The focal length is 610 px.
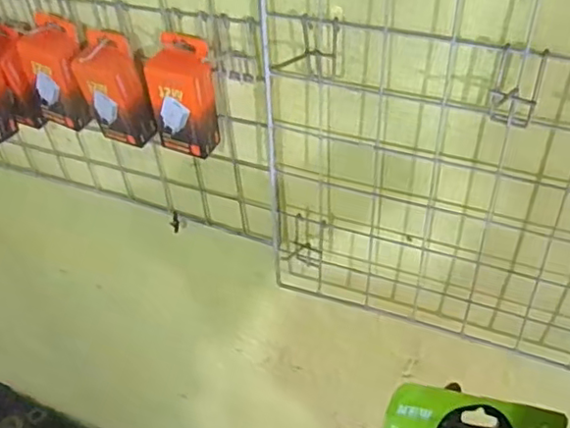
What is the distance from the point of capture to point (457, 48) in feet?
1.68

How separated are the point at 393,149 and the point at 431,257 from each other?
0.15m

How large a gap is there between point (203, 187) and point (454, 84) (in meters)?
0.35

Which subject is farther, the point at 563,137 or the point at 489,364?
the point at 489,364

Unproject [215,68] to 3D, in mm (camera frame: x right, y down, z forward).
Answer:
(-71, -149, 624)

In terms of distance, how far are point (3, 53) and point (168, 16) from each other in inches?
8.19

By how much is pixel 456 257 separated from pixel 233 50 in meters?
0.32

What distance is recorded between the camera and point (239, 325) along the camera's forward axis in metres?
0.93

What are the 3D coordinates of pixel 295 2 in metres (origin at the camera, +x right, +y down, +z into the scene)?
(0.010, -0.189, 0.544)

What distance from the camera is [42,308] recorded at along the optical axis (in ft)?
4.35

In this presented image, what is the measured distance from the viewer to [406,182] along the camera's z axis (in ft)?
2.05

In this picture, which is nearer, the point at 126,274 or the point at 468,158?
the point at 468,158

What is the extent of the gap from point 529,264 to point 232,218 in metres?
0.35

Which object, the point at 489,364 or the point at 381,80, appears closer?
the point at 381,80

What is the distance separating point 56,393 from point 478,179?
1202mm

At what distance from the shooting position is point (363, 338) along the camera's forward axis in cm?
82.5

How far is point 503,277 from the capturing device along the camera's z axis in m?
0.66

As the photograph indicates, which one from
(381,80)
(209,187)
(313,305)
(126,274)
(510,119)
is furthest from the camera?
(126,274)

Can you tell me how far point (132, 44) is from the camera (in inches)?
25.93

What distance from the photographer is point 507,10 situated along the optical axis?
47.5 centimetres

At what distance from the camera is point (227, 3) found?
579 mm

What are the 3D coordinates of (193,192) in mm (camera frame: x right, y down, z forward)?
(-116, -27, 776)

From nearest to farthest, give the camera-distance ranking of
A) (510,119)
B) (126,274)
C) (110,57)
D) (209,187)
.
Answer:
(510,119)
(110,57)
(209,187)
(126,274)
